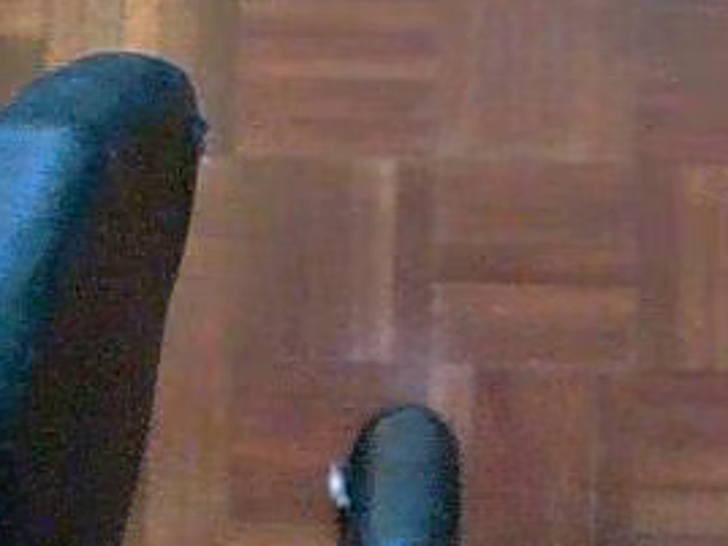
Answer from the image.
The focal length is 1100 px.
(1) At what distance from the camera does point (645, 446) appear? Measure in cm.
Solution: approx. 67.9 centimeters
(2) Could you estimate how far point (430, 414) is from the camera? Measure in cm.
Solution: approx. 70.0 centimeters
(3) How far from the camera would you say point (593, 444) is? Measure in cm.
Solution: approx. 68.6 centimeters
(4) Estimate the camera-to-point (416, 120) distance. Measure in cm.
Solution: approx. 69.4 centimeters
